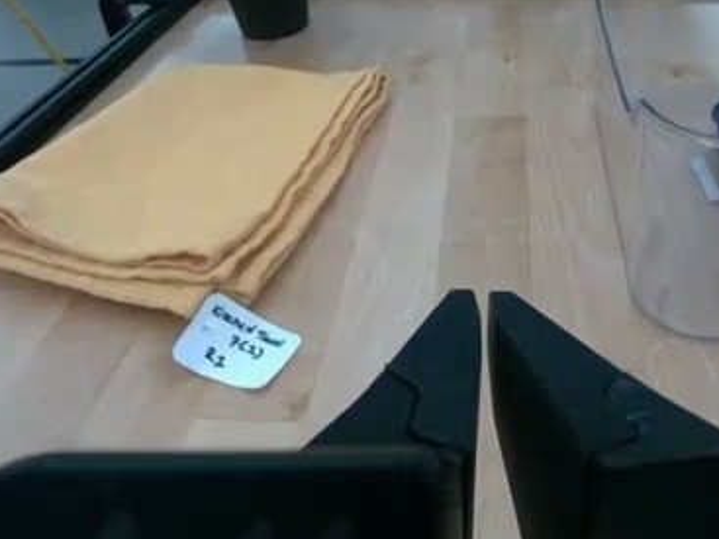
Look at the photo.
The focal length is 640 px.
Rotate the picture 90 degrees anticlockwise: which edge, bottom or top, is the small paper tag near (234, 347) now closer to?
A) bottom
B) top
Answer:
A
Splitting the photo down the middle, which half would be safe to throw away if the small paper tag near (234, 347) is needed, right or left?
A) right
B) left
Answer:
A
